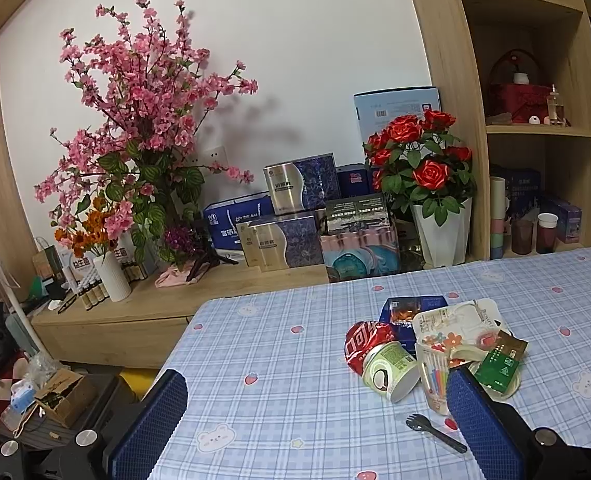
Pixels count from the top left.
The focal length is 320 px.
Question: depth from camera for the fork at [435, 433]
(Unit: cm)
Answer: 34.2 cm or so.

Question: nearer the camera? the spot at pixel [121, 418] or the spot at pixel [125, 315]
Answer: the spot at pixel [121, 418]

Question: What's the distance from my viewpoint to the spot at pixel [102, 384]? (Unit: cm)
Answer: Approximately 90.5 cm.

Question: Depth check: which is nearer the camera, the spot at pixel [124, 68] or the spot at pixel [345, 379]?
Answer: I'd say the spot at pixel [345, 379].

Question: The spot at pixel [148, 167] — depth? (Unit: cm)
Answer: About 95.6 cm from the camera.

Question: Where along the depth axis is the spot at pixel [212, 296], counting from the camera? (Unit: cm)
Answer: 96.8 cm or so.

